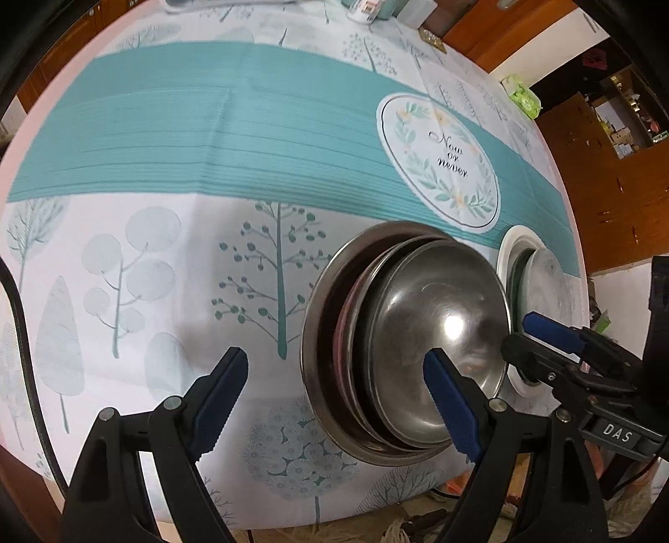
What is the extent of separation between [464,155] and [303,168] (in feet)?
0.750

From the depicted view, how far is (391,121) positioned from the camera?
9.30 inches

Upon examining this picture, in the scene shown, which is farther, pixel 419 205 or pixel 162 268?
pixel 419 205

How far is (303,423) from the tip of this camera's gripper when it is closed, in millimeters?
69

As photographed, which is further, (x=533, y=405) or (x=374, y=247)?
(x=533, y=405)

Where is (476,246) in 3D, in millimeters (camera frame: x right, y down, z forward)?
(155, -40, 246)

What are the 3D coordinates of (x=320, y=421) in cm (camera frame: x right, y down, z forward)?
(-0.6, 6.7, 11.2)

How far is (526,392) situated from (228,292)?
0.335 m

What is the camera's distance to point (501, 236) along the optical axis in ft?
0.895

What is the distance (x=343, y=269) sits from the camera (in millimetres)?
127

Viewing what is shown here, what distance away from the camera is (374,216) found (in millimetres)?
203

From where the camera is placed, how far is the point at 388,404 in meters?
0.106

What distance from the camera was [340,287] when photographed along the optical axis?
0.125m

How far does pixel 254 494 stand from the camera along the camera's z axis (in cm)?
13.2

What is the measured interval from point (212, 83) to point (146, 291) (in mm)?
200

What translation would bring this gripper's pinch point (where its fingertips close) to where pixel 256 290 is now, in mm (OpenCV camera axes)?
(-49, -30, 30)

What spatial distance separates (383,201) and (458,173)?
0.432 ft

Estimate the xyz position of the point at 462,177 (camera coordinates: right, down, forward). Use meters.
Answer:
(0.156, -0.127, 0.262)

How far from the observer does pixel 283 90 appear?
196mm

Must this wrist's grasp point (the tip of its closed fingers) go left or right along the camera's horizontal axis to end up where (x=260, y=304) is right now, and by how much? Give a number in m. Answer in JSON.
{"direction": "left", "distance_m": 0.046}

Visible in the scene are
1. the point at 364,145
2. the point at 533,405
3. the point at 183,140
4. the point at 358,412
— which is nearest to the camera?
the point at 358,412

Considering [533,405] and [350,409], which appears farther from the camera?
[533,405]

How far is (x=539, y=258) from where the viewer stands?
0.834ft

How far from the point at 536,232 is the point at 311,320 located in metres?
0.416

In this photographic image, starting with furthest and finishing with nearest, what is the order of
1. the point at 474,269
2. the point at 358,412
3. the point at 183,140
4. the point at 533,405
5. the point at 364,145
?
the point at 533,405 > the point at 364,145 > the point at 183,140 > the point at 474,269 > the point at 358,412

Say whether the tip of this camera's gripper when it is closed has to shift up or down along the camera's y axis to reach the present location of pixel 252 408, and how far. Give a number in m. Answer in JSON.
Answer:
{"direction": "down", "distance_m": 0.046}

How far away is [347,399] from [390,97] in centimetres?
31.6
